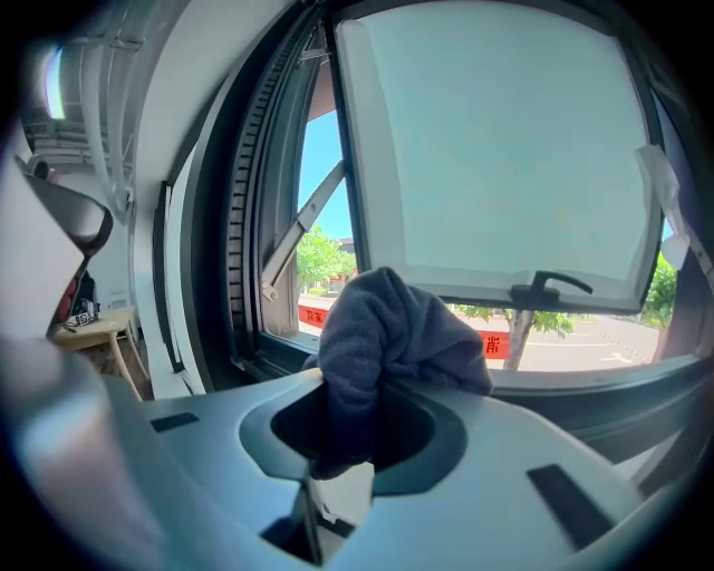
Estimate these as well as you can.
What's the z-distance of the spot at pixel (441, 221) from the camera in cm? about 31.6 centimetres
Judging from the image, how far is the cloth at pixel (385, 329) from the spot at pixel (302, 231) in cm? about 20.4 centimetres
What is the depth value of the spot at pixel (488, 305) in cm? about 31.0 centimetres
